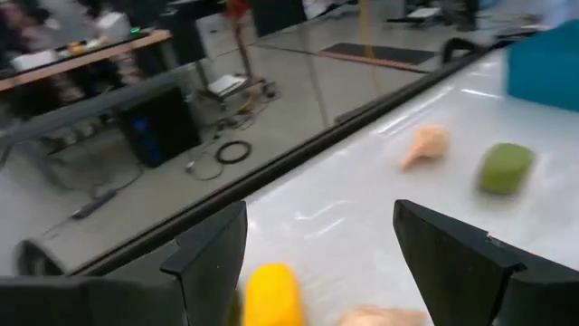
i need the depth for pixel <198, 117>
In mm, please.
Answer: Roughly 2387 millimetres from the viewpoint.
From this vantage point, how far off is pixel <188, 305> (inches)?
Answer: The depth is 2.5 inches.
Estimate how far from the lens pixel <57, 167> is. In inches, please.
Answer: I'd say 93.2 inches.
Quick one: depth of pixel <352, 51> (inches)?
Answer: Estimated at 135.7 inches.
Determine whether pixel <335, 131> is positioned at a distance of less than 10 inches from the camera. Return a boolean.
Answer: False
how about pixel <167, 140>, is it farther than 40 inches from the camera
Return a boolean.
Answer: True
